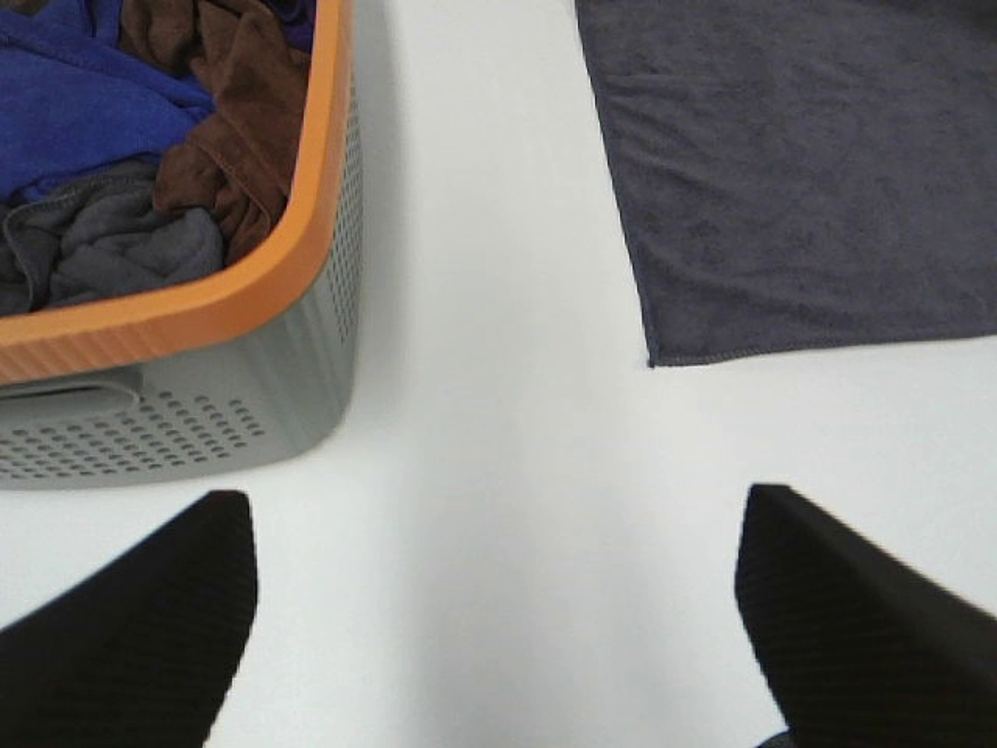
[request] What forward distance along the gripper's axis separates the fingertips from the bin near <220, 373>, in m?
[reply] 0.163 metres
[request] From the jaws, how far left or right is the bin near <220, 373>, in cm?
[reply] 10.0 centimetres to the left
